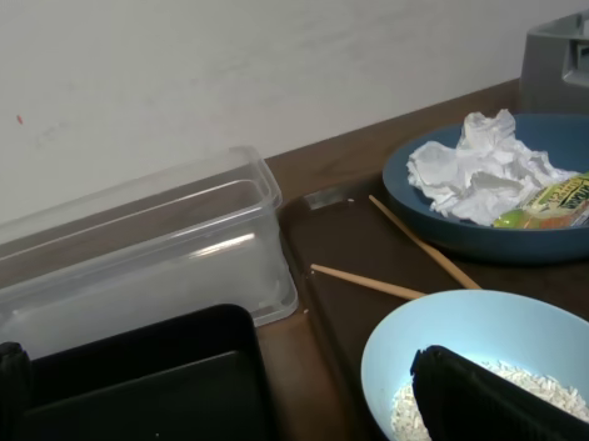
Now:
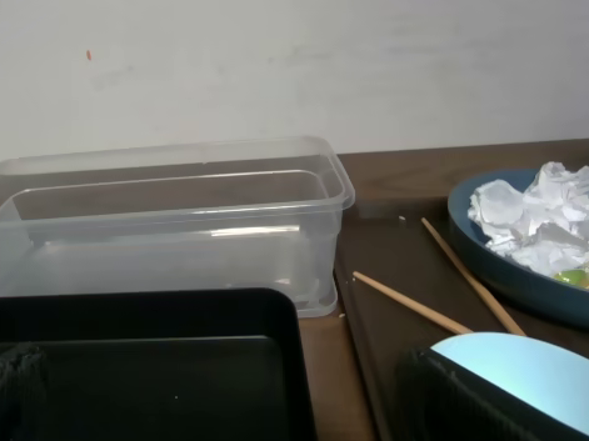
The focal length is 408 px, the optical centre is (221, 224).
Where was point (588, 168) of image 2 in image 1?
[504, 110]
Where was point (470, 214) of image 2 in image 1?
[411, 180]
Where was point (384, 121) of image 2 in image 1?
[318, 111]
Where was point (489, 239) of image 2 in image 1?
[432, 200]
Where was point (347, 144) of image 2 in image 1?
[288, 140]
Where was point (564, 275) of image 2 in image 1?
[504, 218]
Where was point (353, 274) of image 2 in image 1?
[311, 267]
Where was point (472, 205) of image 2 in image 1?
[410, 172]
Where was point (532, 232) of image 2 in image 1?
[468, 185]
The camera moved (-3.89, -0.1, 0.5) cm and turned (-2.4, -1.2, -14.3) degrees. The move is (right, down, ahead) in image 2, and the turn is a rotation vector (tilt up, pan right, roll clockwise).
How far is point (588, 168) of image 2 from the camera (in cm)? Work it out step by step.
Match in image 1: (504, 110)
Lens distortion: small
Corrected for the turn = (504, 110) rotated by (2.4, 1.2, 14.3) degrees = (542, 166)
Parallax in x = 542 - 588 = -46 px
Pixels from centre = 542 - 221 = 321 px
Depth = (focal length * move right - pixels from centre * move ahead) / parallax = (408 * (-3.89) - 321 * 0.5) / (-46) = (-1587.12 - 160.5) / (-46) = -1747.62 / (-46) = 38.0 cm
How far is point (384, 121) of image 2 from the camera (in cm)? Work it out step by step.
Match in image 1: (318, 111)
Lens distortion: small
Corrected for the turn = (318, 111) rotated by (2.4, 1.2, 14.3) degrees = (356, 121)
Parallax in x = 356 - 384 = -28 px
Pixels from centre = 356 - 221 = 135 px
Depth = (focal length * move right - pixels from centre * move ahead) / parallax = (408 * (-3.89) - 135 * 0.5) / (-28) = (-1587.12 - 67.5) / (-28) = -1654.62 / (-28) = 59.1 cm
